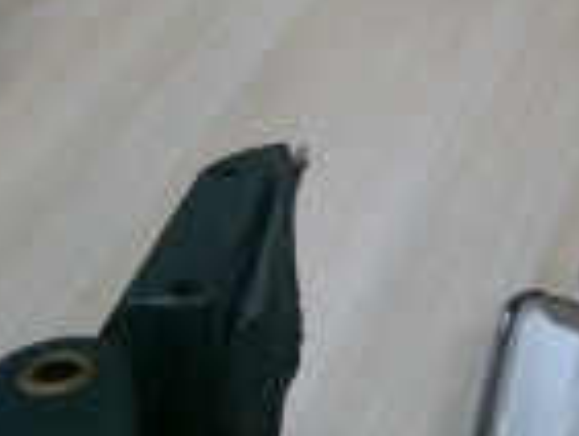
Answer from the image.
Estimate the true distance between the point at column 449, row 39 and the point at column 22, row 84.
[A] 10.2 centimetres
[B] 4.8 centimetres
Answer: [A]
Say the depth of the point at column 449, row 39.
[A] 21.2 centimetres
[B] 29.9 centimetres
Answer: [A]
What's the camera depth reading for the point at column 425, row 158?
[A] 19.4 centimetres
[B] 72.9 centimetres
[C] 37.6 centimetres
Answer: [A]
